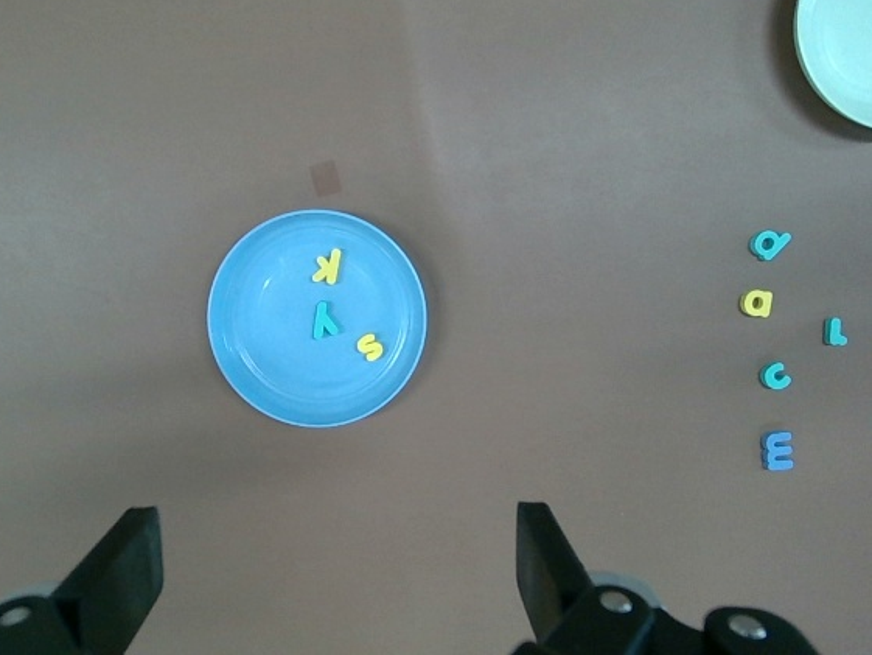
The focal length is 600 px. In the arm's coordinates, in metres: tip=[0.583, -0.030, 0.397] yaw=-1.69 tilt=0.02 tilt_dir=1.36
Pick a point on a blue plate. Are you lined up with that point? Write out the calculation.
Blue plate: at (251, 360)
Going straight down, the gripper lands at: (376, 318)
Gap right in the picture ≈ -0.119 m
Gap up in the picture ≈ -0.036 m
Picture right, in the arm's axes = (cos(yaw), sin(yaw)) = (cos(-1.69), sin(-1.69)) = (-0.119, -0.993)
Picture up, in the arm's axes = (-sin(yaw), cos(yaw)) = (0.993, -0.119)
Move = gap right × picture right + gap up × picture up = -0.119 × (-0.119, -0.993) + (-0.036) × (0.993, -0.119) = (-0.022, 0.122) m
New position = tip + move = (0.583, -0.030) + (-0.022, 0.122) = (0.561, 0.092) m
Length of the move = √((-0.022)² + 0.122²) = 0.124 m
Lined up (within 0.02 m)? 0.124 ≥ 0.02, so no
